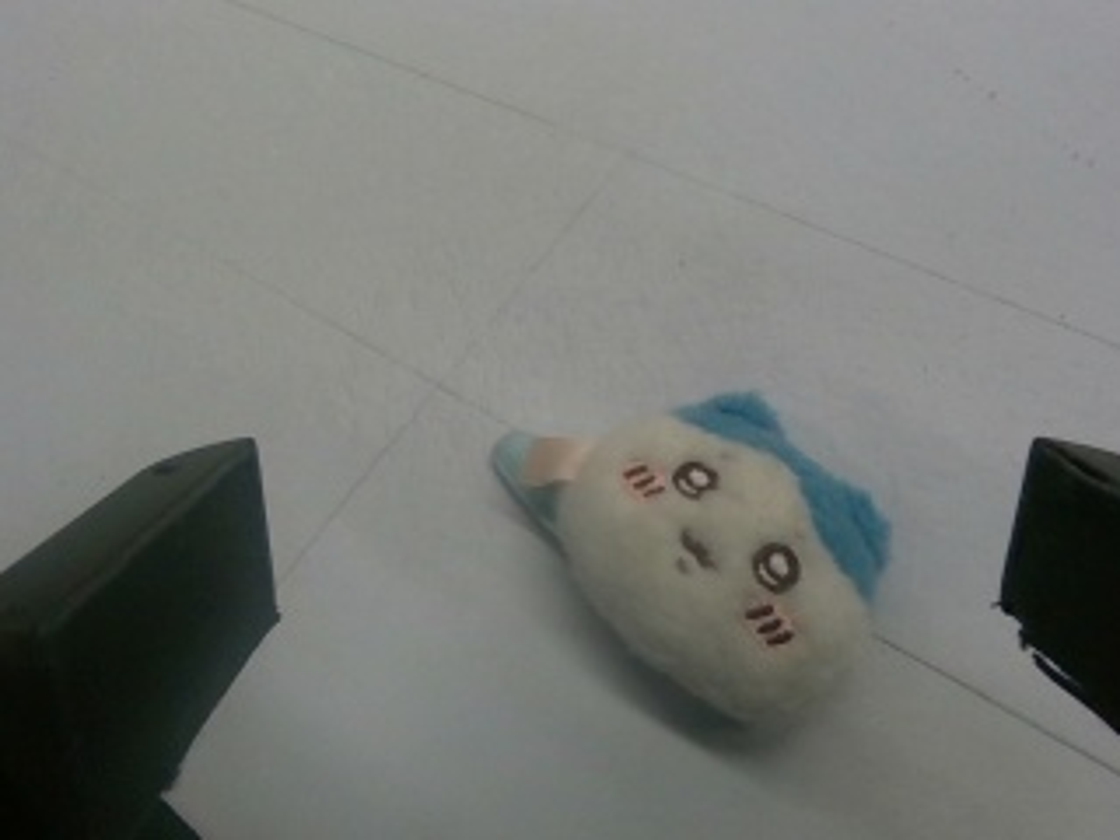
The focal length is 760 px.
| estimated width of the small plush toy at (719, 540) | 6 centimetres |
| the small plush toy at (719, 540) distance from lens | 14 centimetres |
